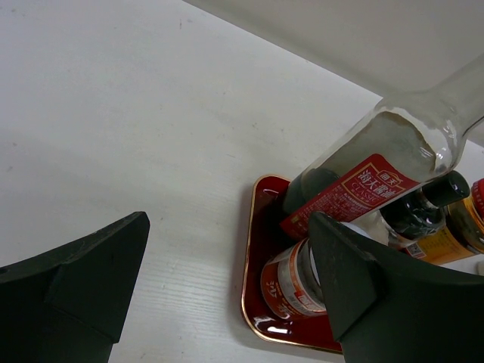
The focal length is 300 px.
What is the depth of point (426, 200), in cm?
24.3
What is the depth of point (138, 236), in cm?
13.6
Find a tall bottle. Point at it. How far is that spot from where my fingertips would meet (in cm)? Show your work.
Where the fingertips would meet: pixel (226, 218), depth ≈ 14.9 cm
Tall bottle: pixel (409, 141), depth ≈ 18.0 cm
Ahead = object depth − fingertip depth = 18.0 − 14.9 = 3.1 cm
Right of the fingertips ≈ 11.2 cm
Down from the fingertips ≈ -4.4 cm
Distance = √(ahead² + right² + down²) = √(3.1² + 11.2² + (-4.4)²) = 12.4 cm
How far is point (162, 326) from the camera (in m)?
0.231
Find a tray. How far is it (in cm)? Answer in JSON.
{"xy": [311, 333], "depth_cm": 27.3}
